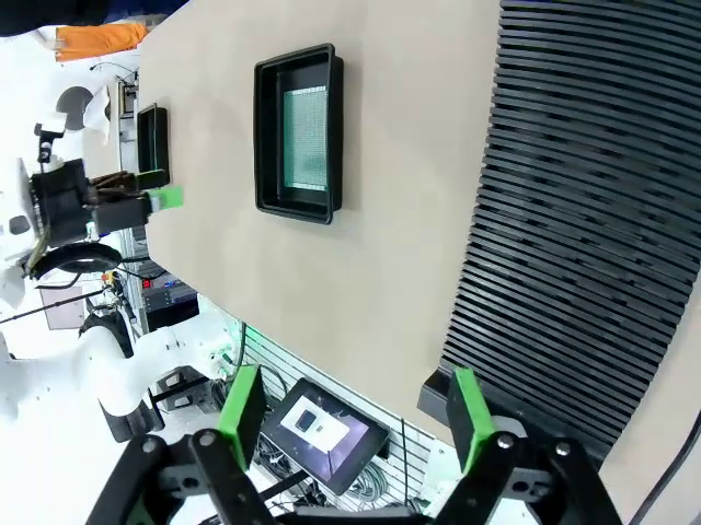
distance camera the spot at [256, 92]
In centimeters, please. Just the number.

43.8

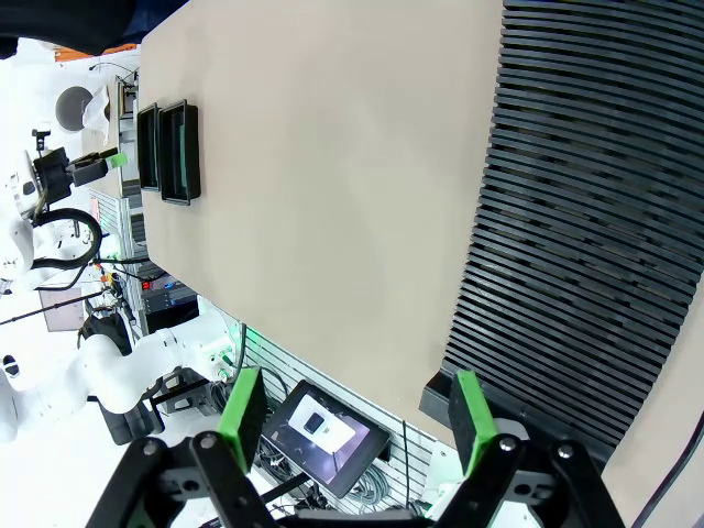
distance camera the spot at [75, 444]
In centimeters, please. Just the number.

243.1

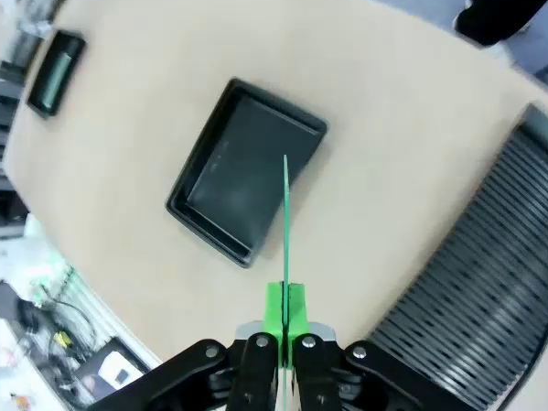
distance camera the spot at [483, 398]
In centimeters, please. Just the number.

27.0

